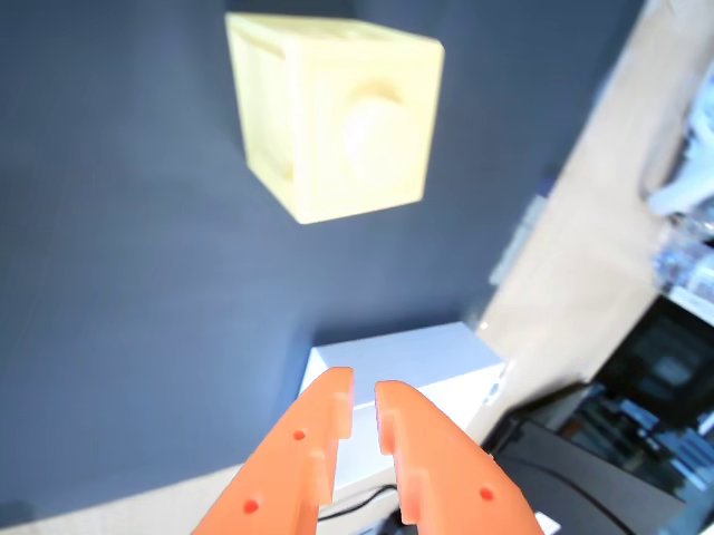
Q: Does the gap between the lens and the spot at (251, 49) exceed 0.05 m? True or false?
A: True
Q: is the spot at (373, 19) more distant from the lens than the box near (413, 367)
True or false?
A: False
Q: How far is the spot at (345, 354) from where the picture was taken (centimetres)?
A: 23.0 cm, roughly.
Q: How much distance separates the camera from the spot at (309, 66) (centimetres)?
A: Somewhere near 8.6 cm.
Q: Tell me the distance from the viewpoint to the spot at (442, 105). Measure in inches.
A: It's about 6.7 in away.
